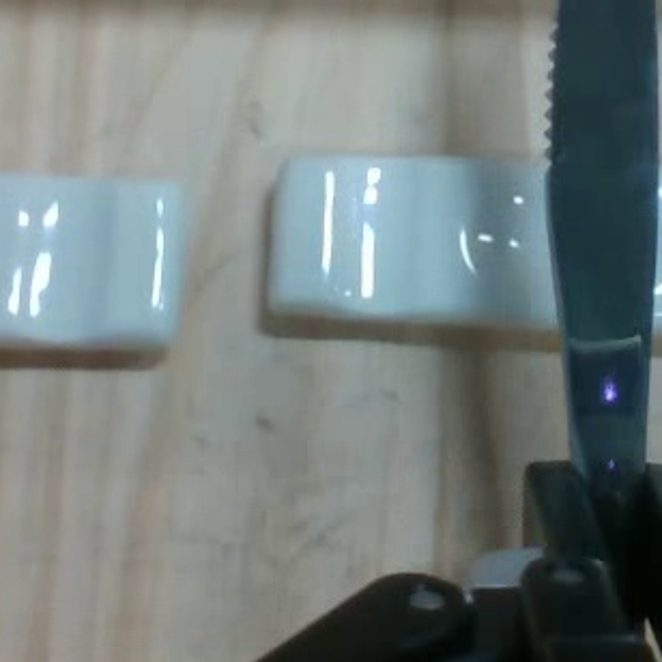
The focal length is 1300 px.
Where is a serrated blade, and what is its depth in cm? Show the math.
Position in the image: (600, 183)
Edges: (551, 132), (656, 132)
Size in the image = 656 − 551 = 105 px
Real size ≈ 1.4 cm
Distance = focal length × real size ÷ size in the image = 1300 × 1.4 ÷ 105 = 17.3 cm
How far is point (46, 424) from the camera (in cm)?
24.0
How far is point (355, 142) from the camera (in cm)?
25.6
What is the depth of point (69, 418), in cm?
24.0
